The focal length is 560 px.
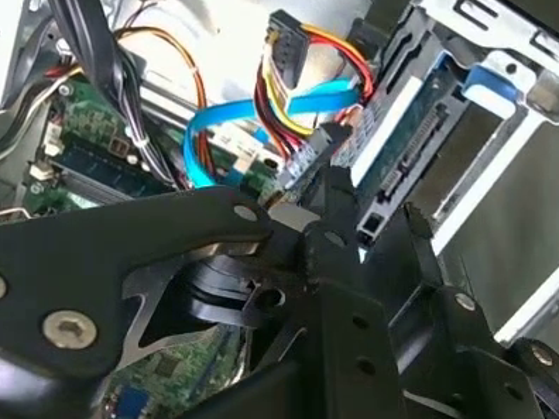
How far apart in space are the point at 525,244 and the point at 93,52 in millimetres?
206

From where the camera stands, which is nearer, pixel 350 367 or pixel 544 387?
pixel 350 367

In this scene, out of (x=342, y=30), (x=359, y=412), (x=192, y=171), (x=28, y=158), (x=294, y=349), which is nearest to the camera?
(x=359, y=412)

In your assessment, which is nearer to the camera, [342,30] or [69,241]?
[69,241]

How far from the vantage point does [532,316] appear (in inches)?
7.82

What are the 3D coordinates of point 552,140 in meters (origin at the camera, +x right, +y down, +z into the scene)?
(0.138, -0.035, 0.274)

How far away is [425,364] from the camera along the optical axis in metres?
0.109

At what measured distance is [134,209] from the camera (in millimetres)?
98

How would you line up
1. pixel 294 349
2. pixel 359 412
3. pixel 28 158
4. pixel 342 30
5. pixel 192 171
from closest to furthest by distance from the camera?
pixel 359 412, pixel 294 349, pixel 192 171, pixel 342 30, pixel 28 158

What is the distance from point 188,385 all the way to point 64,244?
392mm

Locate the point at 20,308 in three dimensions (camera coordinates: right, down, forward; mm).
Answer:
(-31, 12, 70)

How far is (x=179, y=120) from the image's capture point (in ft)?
1.154

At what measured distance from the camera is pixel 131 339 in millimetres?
93

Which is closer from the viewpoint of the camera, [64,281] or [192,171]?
[64,281]

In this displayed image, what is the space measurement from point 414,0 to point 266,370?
0.115 metres

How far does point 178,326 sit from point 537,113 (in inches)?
5.32

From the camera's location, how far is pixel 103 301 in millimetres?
76

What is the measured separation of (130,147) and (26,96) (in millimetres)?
65

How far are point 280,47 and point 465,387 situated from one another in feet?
0.464

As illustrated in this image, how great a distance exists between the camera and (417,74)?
0.188 meters

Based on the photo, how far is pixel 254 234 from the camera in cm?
10.8

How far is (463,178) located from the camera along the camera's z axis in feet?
0.635

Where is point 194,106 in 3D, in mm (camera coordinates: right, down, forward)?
(-50, -61, 347)
